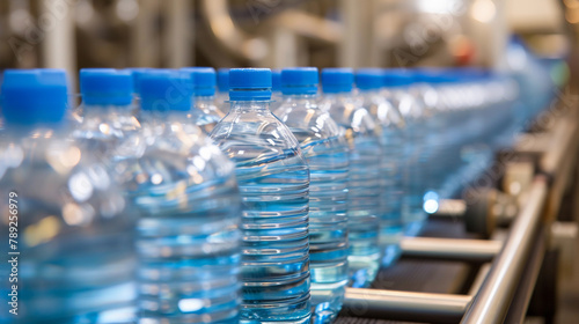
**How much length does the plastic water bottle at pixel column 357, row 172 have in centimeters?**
Approximately 19.6 centimetres

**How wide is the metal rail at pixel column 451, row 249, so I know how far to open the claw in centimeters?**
Approximately 2.0 centimetres

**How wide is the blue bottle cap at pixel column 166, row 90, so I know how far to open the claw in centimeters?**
Approximately 3.0 centimetres

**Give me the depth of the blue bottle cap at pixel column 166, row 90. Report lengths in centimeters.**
Approximately 59.0 centimetres

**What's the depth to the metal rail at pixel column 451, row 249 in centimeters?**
Approximately 98.6 centimetres

